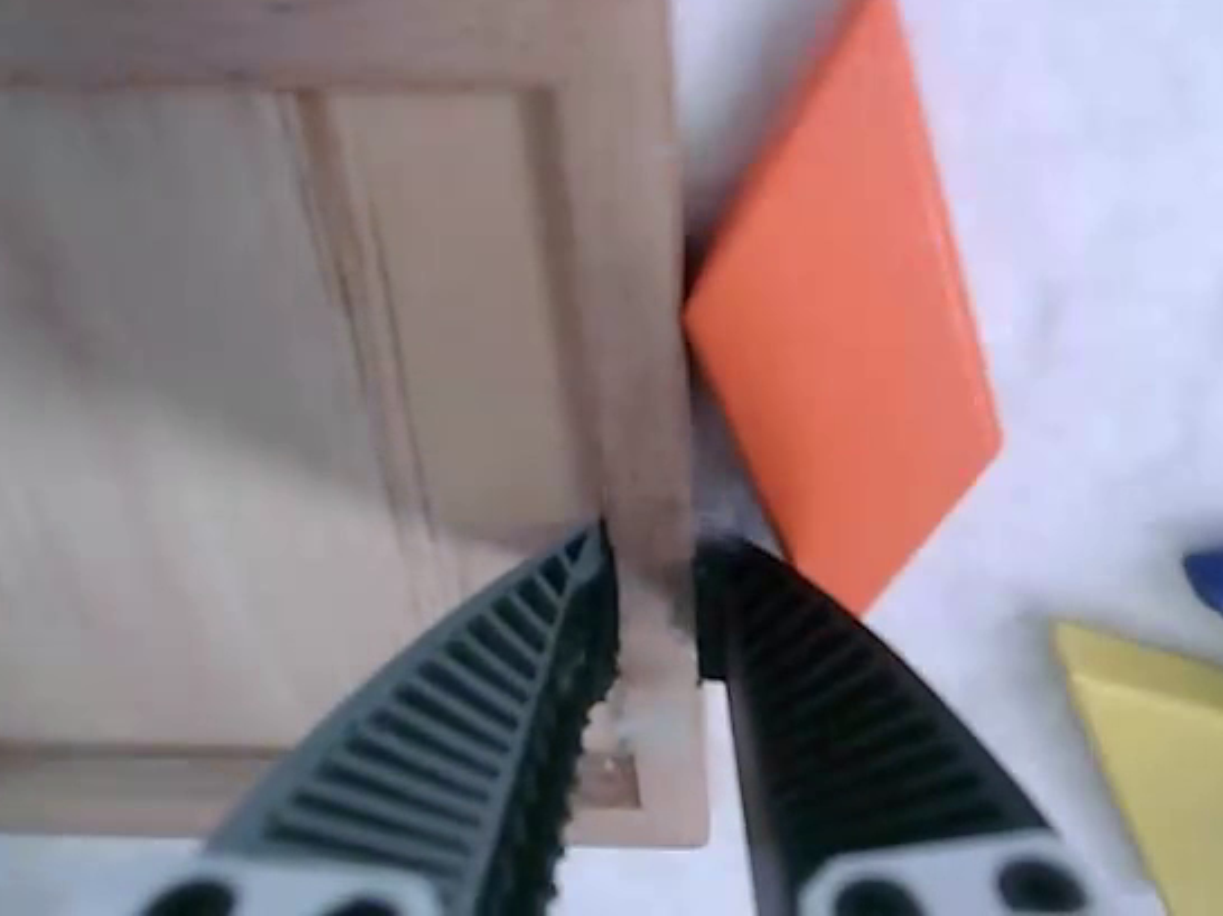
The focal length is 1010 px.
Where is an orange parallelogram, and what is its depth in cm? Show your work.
Pixel: (836, 337)
Opposite edges: (685, 328), (959, 261)
Apparent span = √((959 − 685)² + (328 − 261)²) = 282 px
Real span ≈ 2.5 cm
Distance = focal length × real span ÷ apparent span = 1010 × 2.5 ÷ 282 = 9.0 cm
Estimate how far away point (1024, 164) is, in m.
0.09
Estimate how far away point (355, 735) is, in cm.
9.9
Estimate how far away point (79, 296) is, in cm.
11.3
